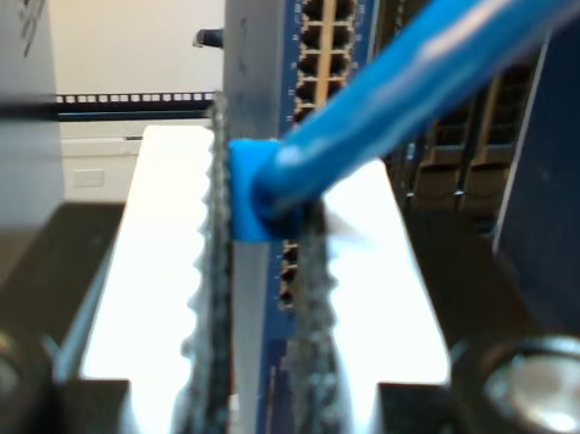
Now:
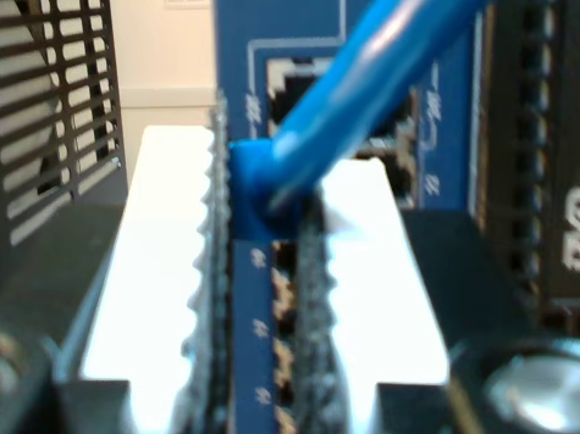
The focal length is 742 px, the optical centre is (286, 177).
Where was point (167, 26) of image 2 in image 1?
out of view
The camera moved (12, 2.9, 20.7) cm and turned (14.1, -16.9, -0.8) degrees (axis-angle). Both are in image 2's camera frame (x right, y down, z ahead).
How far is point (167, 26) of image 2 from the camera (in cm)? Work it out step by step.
Match in image 1: out of view, so can't triangulate
Depth by eye ≈ 260.6 cm
